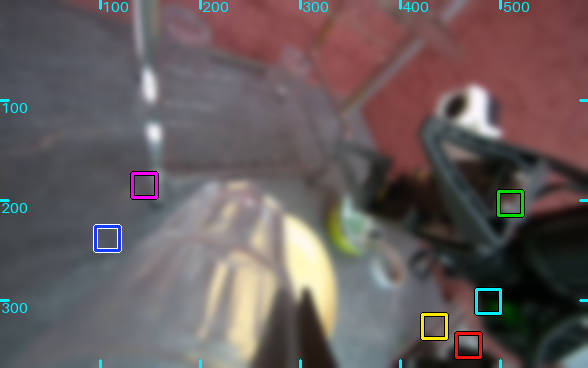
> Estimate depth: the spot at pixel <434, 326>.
20.5 inches
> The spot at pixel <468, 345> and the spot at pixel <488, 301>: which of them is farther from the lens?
the spot at pixel <468, 345>
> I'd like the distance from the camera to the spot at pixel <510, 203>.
4.9 inches
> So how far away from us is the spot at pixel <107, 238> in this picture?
10.4 inches
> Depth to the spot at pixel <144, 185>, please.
12.2 inches
